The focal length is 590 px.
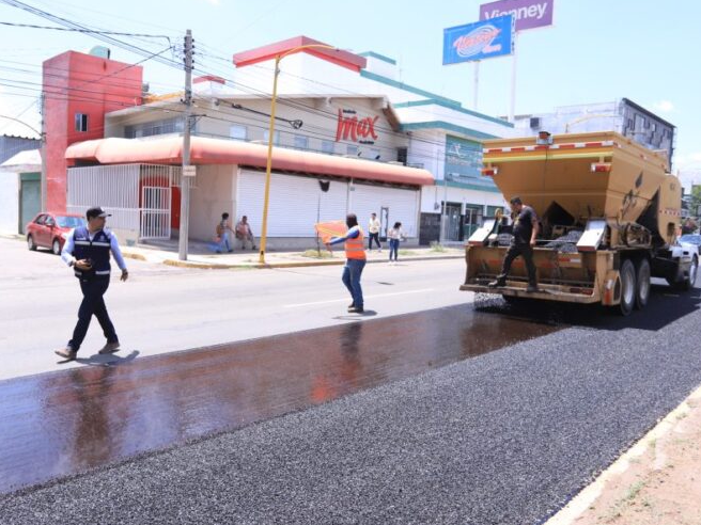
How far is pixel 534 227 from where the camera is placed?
988 centimetres

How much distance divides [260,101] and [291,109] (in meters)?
2.06

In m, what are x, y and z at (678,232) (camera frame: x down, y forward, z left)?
(-0.75, 14.64, -8.02)

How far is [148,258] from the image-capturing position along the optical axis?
20.3m

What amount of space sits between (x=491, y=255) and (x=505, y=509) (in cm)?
762

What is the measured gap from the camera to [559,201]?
11.1 meters

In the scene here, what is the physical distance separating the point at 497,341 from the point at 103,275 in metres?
5.11

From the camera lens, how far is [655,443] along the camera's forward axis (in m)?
4.46

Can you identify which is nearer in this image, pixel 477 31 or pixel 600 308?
pixel 600 308

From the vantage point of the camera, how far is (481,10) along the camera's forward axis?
47805 mm

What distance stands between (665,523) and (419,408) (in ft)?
7.20

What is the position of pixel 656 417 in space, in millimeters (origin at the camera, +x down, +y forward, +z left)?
(1344, 5167, -2644)

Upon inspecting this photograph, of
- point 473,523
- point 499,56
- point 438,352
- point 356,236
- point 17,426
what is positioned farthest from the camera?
point 499,56

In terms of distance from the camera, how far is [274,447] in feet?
13.8

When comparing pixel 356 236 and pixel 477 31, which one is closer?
pixel 356 236

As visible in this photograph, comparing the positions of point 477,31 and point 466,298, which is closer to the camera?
point 466,298

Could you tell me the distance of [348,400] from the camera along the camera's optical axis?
532 centimetres

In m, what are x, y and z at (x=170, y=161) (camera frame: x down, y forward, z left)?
(-4.06, 23.37, 7.25)

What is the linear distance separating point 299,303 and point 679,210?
31.5 ft

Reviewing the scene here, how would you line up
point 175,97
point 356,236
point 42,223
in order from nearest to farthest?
point 356,236
point 42,223
point 175,97

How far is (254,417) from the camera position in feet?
15.8

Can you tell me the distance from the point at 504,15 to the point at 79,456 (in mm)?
47007

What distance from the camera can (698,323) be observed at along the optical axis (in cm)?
1010
